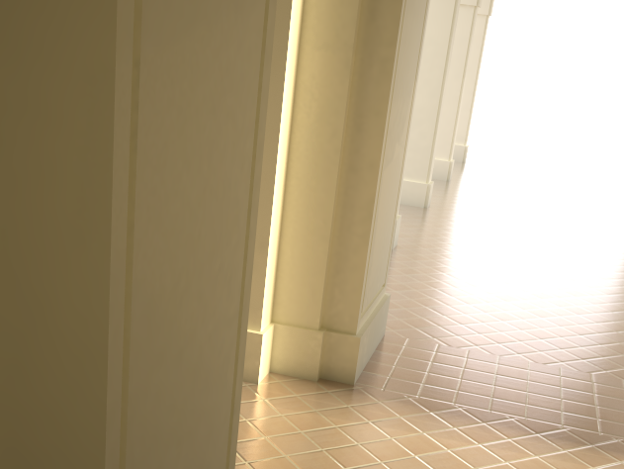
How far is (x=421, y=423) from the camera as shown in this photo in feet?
21.5

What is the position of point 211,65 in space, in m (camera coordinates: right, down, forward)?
(-0.34, -0.56, 3.08)

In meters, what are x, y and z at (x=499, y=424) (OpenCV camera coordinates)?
(1.49, 1.49, 6.69)

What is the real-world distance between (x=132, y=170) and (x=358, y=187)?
4.40m

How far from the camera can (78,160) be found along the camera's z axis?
8.14ft

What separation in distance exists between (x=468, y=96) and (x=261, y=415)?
17784mm

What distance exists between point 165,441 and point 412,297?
7094 mm

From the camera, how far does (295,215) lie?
6.98 meters

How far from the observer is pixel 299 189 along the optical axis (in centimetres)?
694

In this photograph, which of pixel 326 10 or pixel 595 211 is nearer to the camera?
pixel 326 10

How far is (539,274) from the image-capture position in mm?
11905

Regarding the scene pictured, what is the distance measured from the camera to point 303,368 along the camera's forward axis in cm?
716

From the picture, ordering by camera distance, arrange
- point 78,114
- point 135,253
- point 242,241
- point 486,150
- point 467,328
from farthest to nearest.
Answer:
point 486,150
point 467,328
point 242,241
point 135,253
point 78,114

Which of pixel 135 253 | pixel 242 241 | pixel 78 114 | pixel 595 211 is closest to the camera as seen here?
pixel 78 114

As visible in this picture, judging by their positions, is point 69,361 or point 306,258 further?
point 306,258

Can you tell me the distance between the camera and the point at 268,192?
6.68 m

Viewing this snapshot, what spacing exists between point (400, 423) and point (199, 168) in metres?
3.92

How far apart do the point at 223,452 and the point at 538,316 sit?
6688 millimetres

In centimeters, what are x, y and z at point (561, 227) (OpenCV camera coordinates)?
(448, -13, 1572)

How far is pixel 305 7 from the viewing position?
6682 mm

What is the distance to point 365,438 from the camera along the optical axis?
6166mm

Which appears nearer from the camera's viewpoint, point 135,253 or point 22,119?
point 22,119

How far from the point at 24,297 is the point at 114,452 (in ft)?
1.83
